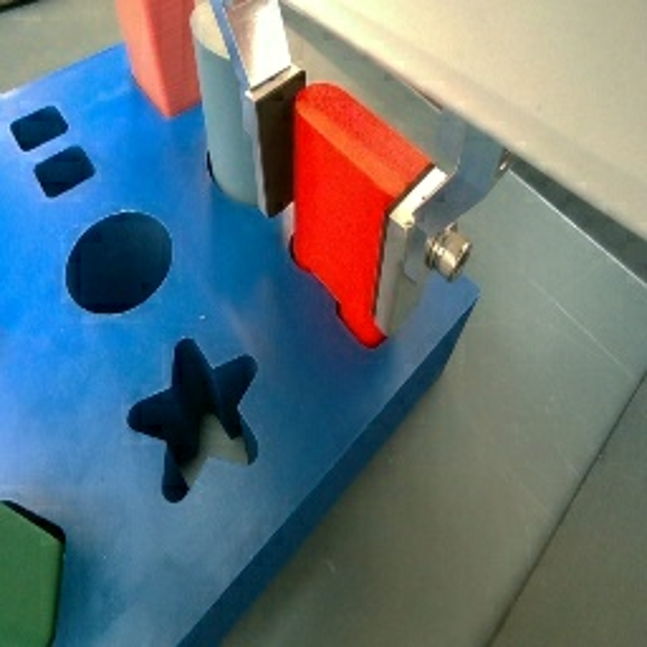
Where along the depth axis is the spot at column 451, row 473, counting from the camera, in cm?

18 cm

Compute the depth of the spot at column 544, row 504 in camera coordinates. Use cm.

18 cm

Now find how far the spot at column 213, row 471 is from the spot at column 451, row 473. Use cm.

11 cm

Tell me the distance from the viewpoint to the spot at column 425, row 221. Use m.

0.10 m

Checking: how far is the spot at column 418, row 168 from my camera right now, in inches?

5 in

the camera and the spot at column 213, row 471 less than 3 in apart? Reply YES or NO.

NO

